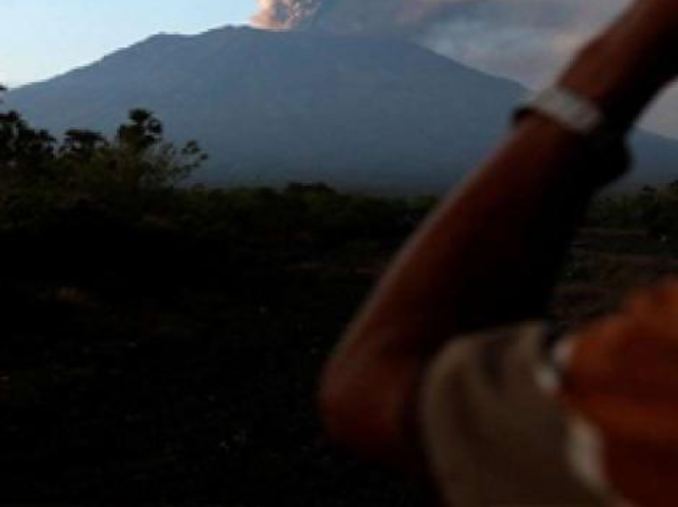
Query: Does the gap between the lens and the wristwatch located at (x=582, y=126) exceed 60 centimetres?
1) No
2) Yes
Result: 2) Yes
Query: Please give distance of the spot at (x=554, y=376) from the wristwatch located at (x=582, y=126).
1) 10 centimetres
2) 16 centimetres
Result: 2) 16 centimetres
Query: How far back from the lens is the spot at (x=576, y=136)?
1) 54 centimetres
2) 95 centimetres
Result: 2) 95 centimetres
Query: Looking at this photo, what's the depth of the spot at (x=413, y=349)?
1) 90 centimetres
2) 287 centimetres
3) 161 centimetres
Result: 1) 90 centimetres
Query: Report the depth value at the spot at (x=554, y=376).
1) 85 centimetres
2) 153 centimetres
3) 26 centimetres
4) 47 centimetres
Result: 1) 85 centimetres
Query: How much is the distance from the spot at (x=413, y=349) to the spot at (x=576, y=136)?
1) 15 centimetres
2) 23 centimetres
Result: 1) 15 centimetres
